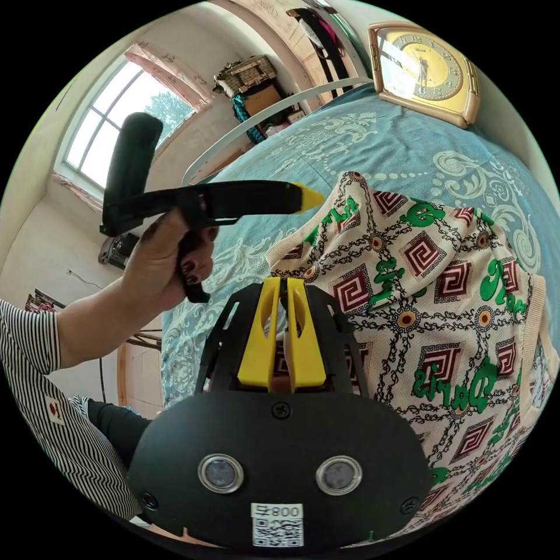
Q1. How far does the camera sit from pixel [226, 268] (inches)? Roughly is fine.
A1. 12

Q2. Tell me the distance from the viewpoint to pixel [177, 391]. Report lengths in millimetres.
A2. 245

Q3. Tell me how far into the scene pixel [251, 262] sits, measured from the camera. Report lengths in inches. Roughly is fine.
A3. 10

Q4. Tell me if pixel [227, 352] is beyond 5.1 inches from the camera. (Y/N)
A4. N

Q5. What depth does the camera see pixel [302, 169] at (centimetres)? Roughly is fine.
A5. 30

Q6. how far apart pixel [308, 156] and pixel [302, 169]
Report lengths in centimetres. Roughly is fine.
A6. 6

